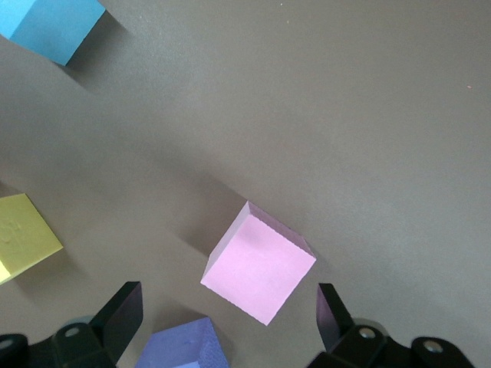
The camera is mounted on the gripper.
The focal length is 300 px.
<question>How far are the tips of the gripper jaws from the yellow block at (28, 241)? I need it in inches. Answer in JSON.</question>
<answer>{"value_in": 7.5}</answer>
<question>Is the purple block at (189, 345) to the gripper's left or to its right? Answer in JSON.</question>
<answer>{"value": "left"}</answer>
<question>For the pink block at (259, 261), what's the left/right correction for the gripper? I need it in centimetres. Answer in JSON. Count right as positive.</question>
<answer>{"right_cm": 1.9}</answer>
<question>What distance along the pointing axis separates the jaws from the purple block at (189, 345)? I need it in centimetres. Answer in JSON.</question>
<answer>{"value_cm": 7.7}</answer>
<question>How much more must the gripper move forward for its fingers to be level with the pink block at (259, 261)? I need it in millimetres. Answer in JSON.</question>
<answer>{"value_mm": 50}</answer>
